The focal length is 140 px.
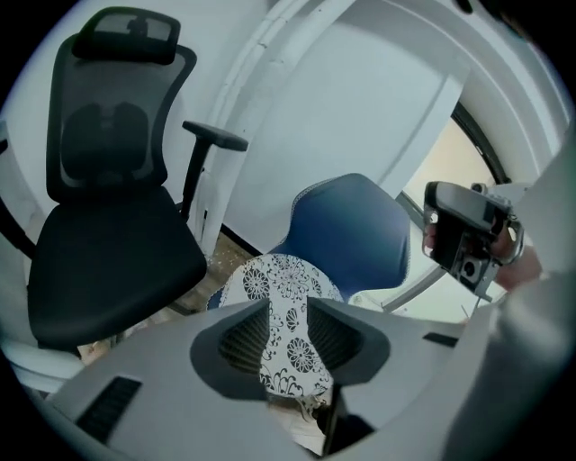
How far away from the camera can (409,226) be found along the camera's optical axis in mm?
395

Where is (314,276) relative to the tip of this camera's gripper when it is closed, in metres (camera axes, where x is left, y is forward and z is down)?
(-0.086, 0.358, 0.111)

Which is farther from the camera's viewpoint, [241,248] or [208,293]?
[241,248]

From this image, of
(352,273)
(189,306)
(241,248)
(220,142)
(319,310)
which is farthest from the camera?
(241,248)

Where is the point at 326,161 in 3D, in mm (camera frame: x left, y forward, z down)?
(-175, 578, -322)

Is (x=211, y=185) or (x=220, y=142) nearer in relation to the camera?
(x=220, y=142)

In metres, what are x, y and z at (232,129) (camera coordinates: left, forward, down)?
(0.206, 0.414, -0.378)

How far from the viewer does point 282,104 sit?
517 millimetres

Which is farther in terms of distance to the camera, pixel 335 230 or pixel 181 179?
pixel 181 179

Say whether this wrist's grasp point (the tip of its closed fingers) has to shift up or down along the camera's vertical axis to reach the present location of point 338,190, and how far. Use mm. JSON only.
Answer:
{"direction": "up", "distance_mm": 188}

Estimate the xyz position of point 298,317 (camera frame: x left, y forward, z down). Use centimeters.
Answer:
(-2.7, 33.7, 23.8)

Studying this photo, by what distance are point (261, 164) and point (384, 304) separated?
159.3 cm

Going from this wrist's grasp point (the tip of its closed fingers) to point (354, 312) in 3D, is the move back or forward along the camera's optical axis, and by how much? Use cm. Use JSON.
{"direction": "back", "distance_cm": 3.7}

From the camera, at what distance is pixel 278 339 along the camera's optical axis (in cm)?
26.1

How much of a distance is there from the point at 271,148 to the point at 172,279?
0.682 metres

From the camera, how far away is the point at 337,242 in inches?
17.48

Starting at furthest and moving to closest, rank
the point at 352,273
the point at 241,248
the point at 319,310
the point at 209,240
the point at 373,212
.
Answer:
the point at 241,248 > the point at 209,240 > the point at 352,273 > the point at 373,212 > the point at 319,310

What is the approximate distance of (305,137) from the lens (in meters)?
0.558

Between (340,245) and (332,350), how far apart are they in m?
0.394

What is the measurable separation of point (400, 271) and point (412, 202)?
0.696 m

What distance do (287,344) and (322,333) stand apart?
0.815 feet

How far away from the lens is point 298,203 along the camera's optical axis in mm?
440

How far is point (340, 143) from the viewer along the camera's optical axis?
0.523 m

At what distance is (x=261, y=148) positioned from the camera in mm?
643

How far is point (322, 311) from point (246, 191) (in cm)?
80.5

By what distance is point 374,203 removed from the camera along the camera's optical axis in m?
0.406

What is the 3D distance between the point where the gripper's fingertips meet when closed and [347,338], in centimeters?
5.4
